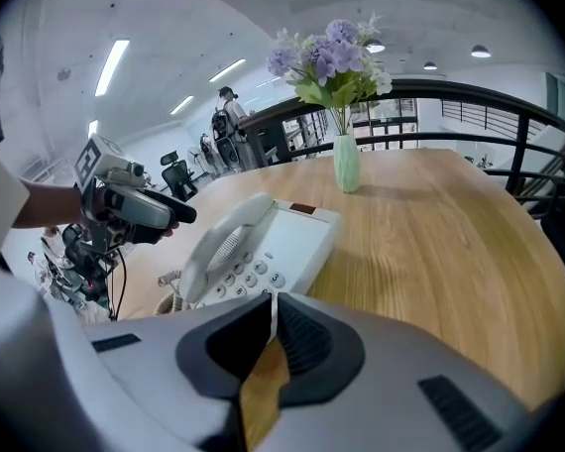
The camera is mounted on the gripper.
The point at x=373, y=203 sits 27.3 cm from the camera.
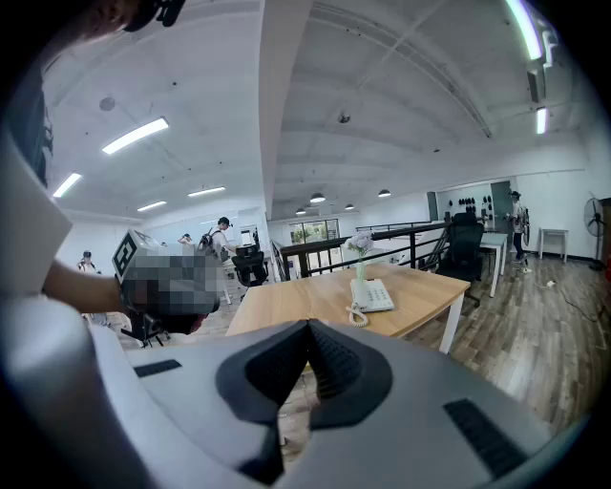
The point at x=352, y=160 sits 448.2 cm from the camera.
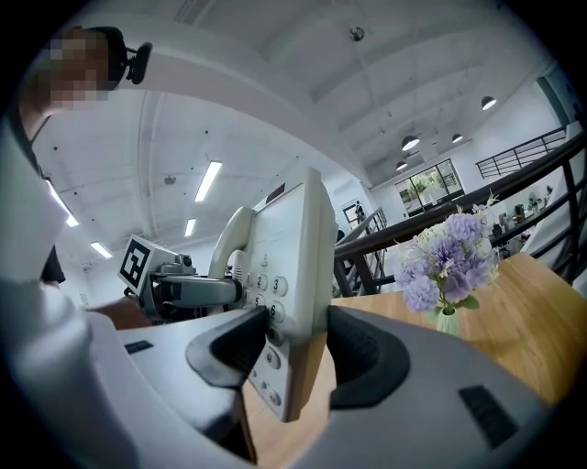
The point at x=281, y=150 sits 346.9 cm from the camera.
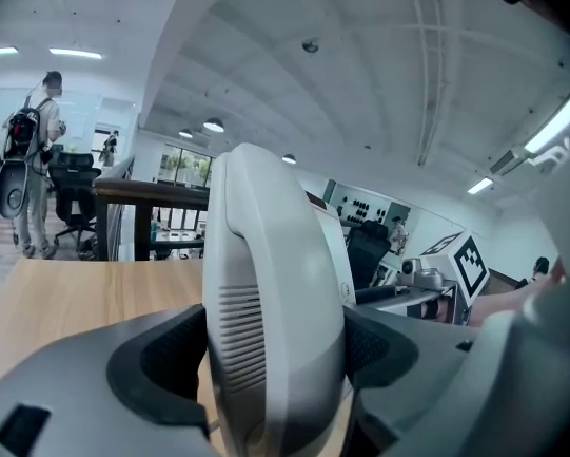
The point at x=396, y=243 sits 447.7 cm from the camera.
